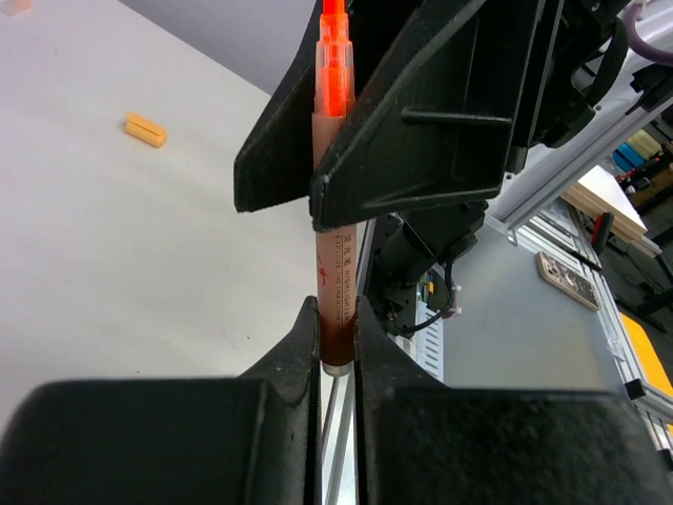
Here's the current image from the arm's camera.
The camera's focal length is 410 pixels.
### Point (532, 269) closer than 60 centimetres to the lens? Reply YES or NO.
NO

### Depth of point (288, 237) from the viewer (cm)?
48.5 centimetres

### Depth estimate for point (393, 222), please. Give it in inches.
23.0 inches

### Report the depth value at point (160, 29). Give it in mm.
612 millimetres

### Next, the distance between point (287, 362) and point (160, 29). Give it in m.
0.687 metres

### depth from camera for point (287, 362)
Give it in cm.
8.9 centimetres

